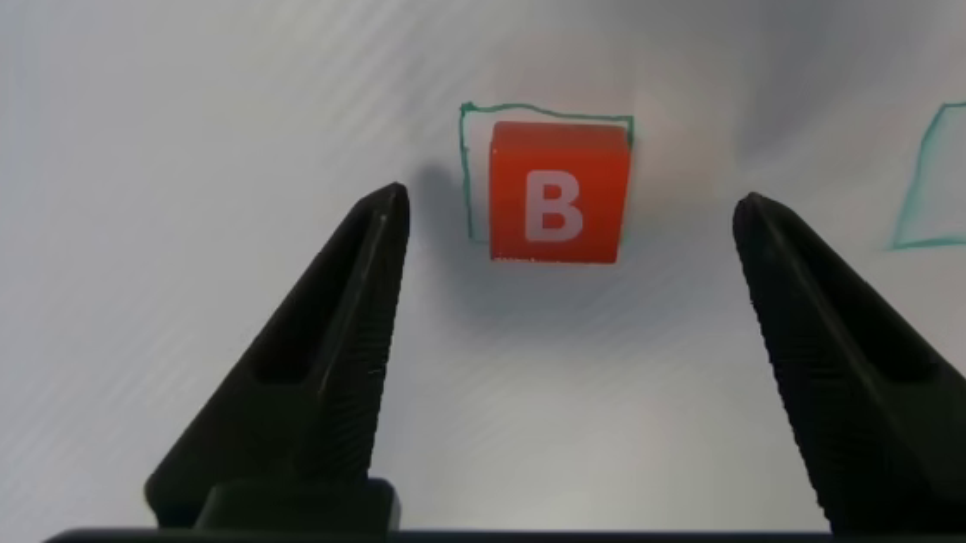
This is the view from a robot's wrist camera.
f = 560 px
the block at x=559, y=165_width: 3.0 cm.
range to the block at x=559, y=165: 11.9 cm.
